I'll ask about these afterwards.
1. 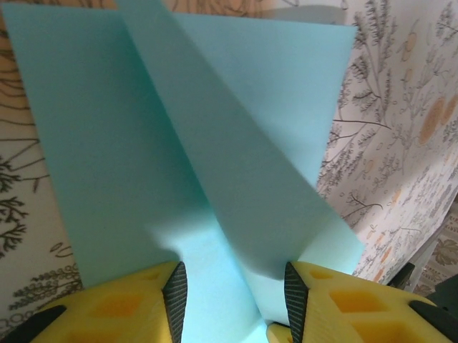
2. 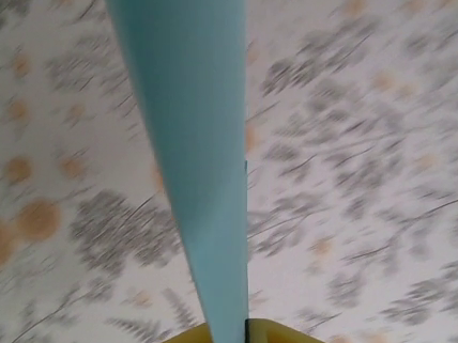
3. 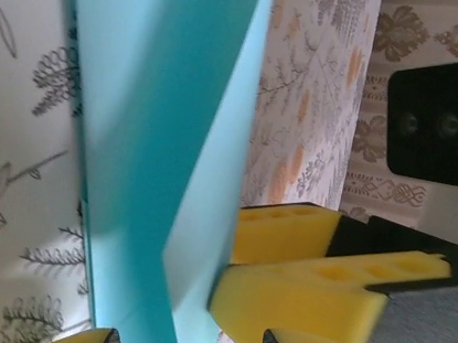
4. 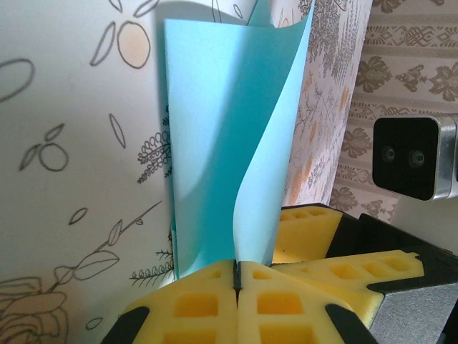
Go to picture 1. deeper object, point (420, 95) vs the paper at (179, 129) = point (420, 95)
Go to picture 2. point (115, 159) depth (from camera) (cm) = 29.8
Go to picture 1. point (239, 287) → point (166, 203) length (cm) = 6.6
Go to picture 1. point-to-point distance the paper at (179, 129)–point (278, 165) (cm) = 2.9
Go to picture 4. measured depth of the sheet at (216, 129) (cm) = 8.9
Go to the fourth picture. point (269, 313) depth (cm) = 7.1
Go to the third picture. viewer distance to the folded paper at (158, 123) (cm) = 10.4
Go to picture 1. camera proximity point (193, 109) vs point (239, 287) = point (193, 109)
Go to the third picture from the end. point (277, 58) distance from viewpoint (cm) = 31.3
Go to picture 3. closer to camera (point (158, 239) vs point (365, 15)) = point (158, 239)
